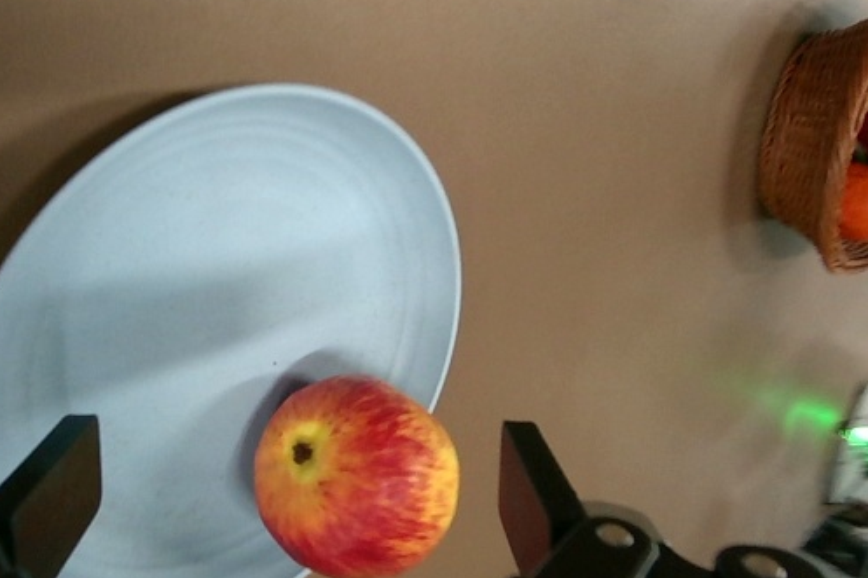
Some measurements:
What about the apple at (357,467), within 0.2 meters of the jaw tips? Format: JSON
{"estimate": true}

